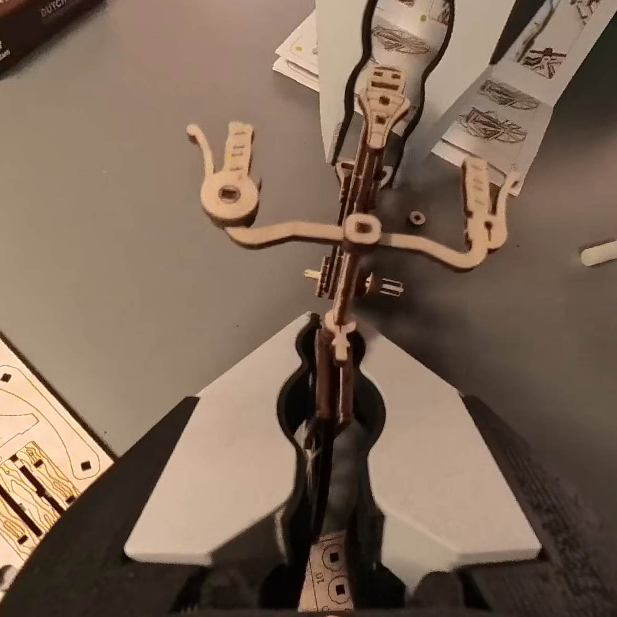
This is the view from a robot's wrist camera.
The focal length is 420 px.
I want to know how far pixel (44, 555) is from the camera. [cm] About 6 cm from the camera.
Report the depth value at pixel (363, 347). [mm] Its depth is about 115 mm.
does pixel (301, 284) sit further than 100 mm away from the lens Yes.
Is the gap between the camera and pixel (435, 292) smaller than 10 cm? No.
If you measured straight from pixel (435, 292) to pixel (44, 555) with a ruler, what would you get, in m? Around 0.19 m, point to point.
